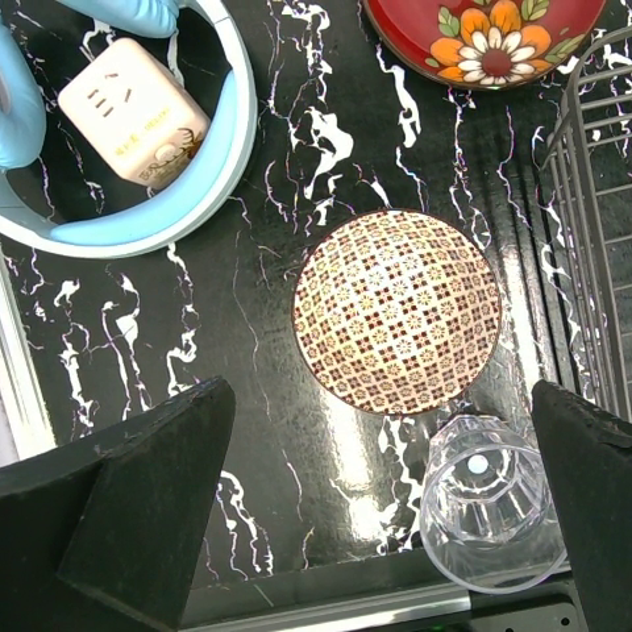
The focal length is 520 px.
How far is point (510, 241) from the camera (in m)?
0.342
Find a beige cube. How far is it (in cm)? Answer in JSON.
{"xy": [112, 144], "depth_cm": 28.2}
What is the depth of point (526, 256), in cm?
34.3
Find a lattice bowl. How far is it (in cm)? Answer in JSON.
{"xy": [396, 312], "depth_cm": 26.3}
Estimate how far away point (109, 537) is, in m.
0.082
